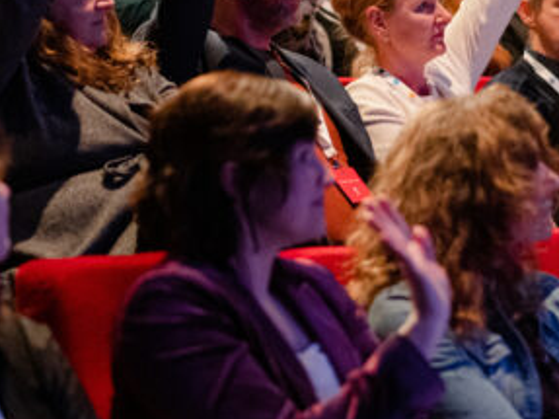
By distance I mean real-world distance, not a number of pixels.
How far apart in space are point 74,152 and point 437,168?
598 mm

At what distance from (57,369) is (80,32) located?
0.87 meters

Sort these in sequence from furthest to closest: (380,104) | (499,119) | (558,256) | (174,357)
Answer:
(380,104) → (558,256) → (499,119) → (174,357)

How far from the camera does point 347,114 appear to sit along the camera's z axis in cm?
302

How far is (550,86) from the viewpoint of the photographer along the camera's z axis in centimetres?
359

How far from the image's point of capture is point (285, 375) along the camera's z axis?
6.00ft

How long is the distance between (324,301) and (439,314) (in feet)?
0.90

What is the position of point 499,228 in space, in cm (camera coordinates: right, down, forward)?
(29, 3, 213)

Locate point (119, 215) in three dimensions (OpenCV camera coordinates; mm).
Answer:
(-235, 8, 2422)

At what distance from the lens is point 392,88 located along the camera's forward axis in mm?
3214

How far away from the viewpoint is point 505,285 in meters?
2.16

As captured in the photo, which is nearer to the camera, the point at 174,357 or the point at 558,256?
the point at 174,357

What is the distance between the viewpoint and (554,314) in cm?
230

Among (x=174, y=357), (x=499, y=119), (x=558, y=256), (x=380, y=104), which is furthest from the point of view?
(x=380, y=104)

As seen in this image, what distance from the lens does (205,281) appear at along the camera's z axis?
1.80 metres

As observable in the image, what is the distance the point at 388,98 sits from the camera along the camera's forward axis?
319 cm

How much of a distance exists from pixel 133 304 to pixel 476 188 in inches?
21.4

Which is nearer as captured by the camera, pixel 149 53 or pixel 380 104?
pixel 149 53

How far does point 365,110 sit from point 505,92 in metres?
1.00

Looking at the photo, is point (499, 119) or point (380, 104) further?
point (380, 104)

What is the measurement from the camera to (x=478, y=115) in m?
2.15

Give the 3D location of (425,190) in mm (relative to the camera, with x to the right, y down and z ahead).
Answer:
(192, -26, 2149)

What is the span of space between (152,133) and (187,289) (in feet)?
0.65
